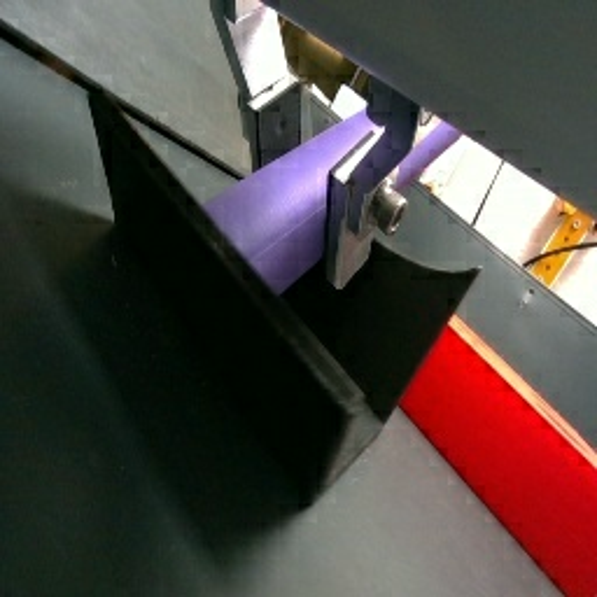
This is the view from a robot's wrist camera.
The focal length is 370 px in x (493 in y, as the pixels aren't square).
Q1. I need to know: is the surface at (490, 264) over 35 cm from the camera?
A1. Yes

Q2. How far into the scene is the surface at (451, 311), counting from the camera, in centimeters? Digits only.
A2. 15.9

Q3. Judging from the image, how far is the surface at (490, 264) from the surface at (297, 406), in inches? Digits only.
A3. 21.6

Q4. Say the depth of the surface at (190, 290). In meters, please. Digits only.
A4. 0.116

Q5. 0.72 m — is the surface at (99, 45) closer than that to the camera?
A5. Yes

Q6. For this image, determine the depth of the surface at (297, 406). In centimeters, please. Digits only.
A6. 9.1

